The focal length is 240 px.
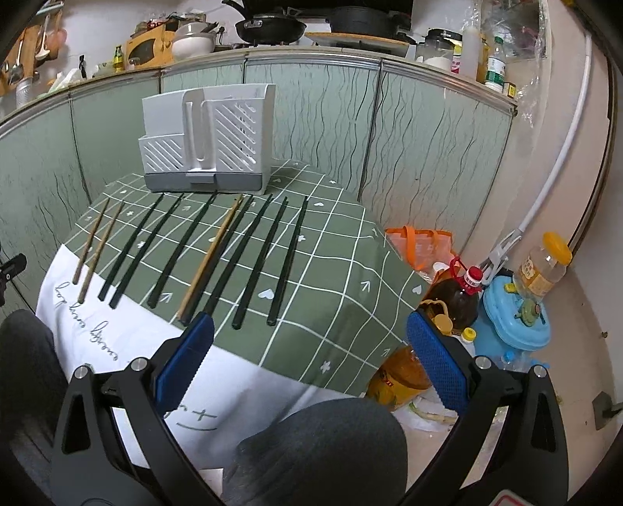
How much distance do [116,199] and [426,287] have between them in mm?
578

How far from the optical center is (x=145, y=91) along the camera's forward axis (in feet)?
2.18

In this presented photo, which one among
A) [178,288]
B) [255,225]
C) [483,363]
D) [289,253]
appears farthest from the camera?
[255,225]

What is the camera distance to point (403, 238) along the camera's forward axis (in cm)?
65.6

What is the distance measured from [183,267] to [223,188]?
17.9 centimetres

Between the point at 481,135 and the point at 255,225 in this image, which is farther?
the point at 481,135

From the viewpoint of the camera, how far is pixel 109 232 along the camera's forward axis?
0.28 metres

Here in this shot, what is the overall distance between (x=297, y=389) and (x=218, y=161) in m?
0.34

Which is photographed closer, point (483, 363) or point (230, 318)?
point (483, 363)

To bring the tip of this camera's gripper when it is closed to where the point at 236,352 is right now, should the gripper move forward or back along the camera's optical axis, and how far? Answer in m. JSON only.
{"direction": "forward", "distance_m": 0.053}

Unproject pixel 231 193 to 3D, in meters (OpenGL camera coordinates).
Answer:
(-0.132, 0.095, -0.388)

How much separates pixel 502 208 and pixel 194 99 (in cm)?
81.4

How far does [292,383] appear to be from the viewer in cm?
19.6

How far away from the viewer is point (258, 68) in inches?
24.28

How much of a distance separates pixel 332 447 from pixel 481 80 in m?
0.94

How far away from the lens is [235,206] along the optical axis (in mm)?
344

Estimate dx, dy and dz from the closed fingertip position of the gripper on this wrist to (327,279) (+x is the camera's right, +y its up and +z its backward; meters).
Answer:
(0.018, 0.003, -0.128)

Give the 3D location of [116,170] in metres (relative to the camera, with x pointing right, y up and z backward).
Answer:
(-0.774, 0.314, -0.691)

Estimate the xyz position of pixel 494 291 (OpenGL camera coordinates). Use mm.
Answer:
(539, -124, -534)

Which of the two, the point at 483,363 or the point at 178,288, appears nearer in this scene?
the point at 483,363

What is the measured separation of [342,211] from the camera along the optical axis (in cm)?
36.9

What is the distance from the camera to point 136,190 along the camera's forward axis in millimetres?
383

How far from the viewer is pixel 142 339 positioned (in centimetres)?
17.1

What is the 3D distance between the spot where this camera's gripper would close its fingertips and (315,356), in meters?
0.11

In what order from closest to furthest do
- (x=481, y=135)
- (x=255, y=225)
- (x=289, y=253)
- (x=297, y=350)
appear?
(x=297, y=350) → (x=289, y=253) → (x=255, y=225) → (x=481, y=135)

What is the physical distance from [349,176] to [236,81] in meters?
0.53

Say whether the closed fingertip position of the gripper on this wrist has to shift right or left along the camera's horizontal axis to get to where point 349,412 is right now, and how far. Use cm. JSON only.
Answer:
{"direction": "right", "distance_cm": 3.0}
